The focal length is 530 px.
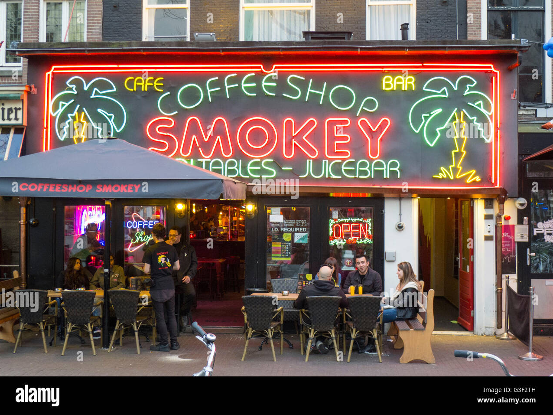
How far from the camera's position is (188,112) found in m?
10.5

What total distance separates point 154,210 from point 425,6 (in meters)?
6.85

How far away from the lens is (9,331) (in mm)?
9008

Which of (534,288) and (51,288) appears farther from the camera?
(51,288)

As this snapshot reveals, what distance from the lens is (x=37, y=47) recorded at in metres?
10.4

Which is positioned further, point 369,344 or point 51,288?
point 51,288

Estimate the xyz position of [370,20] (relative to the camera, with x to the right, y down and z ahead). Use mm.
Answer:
(1947, -3877, 11011)

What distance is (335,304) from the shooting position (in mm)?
8080

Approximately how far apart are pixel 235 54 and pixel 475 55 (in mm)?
4612

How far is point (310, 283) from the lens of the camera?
9.44 meters

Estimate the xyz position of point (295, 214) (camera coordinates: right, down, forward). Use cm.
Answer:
(37, 13, 1029)

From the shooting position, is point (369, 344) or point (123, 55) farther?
point (123, 55)

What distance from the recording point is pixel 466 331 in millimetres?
10217

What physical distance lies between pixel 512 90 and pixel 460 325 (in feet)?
15.5

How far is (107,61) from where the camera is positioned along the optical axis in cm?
1064

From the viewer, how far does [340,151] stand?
1030 cm

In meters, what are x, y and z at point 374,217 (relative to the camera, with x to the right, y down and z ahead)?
(1.88, 0.20, 10.19)

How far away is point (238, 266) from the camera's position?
14748mm

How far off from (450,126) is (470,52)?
1431 millimetres

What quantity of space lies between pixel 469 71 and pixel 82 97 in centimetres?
767

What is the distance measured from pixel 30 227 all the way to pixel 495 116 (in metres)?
9.36
